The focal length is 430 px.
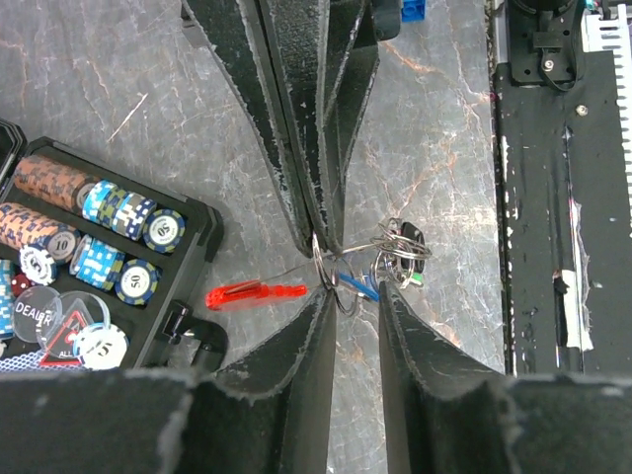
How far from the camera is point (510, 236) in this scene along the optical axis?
0.386 m

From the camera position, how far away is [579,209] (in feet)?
1.228

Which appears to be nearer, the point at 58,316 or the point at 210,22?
the point at 210,22

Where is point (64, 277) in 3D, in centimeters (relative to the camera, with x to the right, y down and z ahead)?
(-22.7, 3.7, 41.2)

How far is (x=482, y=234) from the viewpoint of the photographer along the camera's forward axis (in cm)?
39.3

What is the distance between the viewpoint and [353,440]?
39.0cm

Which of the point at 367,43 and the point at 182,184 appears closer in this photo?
the point at 367,43

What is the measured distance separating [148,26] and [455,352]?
1.777ft

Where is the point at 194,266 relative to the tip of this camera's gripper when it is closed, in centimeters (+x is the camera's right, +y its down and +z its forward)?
(-12.4, 0.8, 25.4)

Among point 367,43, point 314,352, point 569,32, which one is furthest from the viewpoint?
point 569,32

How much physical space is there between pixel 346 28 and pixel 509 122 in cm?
33.2

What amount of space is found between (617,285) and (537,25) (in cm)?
26.4

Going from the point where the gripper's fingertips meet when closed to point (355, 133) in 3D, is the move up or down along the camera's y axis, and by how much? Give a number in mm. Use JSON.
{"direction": "up", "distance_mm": 54}

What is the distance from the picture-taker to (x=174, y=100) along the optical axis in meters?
0.483

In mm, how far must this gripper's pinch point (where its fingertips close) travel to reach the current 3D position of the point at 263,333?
292

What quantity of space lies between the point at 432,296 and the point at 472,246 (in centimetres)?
6.2

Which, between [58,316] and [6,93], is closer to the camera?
[58,316]

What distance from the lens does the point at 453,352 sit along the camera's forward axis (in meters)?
0.085

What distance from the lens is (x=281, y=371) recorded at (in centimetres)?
7.8

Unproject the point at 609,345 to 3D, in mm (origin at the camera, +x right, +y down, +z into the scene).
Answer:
(261, 97, 352)

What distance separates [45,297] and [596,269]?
499 millimetres

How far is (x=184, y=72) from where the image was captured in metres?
0.486

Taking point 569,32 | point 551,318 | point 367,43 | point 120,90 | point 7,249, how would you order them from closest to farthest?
point 367,43 < point 551,318 < point 569,32 < point 7,249 < point 120,90

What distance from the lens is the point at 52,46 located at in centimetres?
52.7

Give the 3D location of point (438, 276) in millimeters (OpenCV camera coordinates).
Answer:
(117, 37, 396)

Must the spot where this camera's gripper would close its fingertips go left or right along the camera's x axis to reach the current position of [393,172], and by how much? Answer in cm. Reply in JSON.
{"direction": "right", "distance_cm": 6.4}
